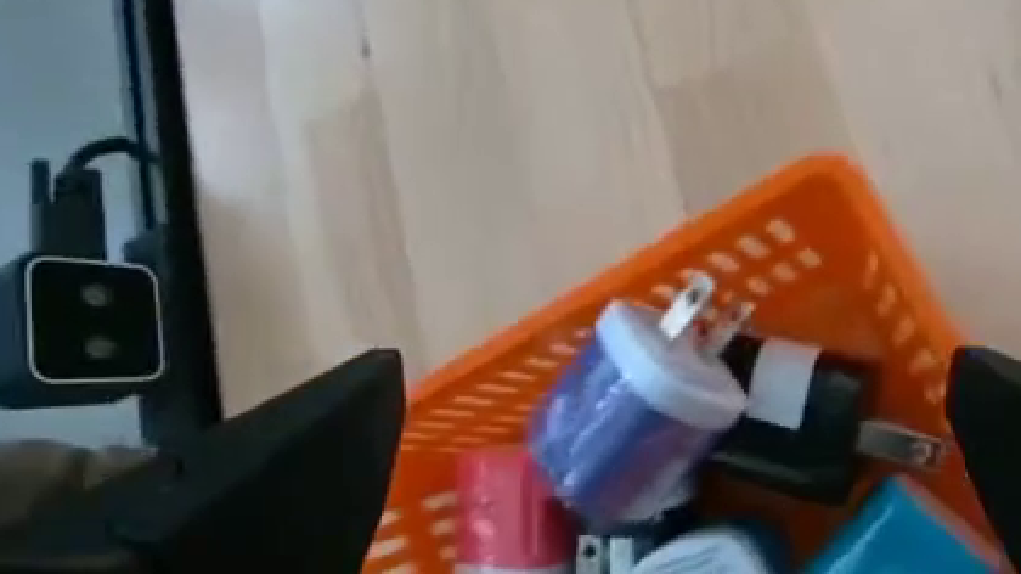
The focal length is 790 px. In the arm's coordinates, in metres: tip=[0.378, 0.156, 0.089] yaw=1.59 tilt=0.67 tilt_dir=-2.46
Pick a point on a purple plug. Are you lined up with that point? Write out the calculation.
Purple plug: pixel (628, 400)
Spot straight below the gripper: (794, 378)
Offset right in the image: about -0.024 m
Offset up in the image: about -0.005 m
Image right, in the arm's axes = (cos(yaw), sin(yaw)) = (cos(1.59), sin(1.59)) = (-0.019, 1.000)
Image up, in the arm's axes = (-sin(yaw), cos(yaw)) = (-1.000, -0.019)
Move = offset right * image right + offset up * image up = -0.024 * (-0.019, 1.000) + (-0.005) * (-1.000, -0.019) = (0.005, -0.024) m
New position = tip + move = (0.378, 0.156) + (0.005, -0.024) = (0.383, 0.132) m
Length of the move = sqrt(0.005^2 + (-0.024)^2) = 0.025 m
Lined up (within 0.02 m)? 0.025 >= 0.02, so no
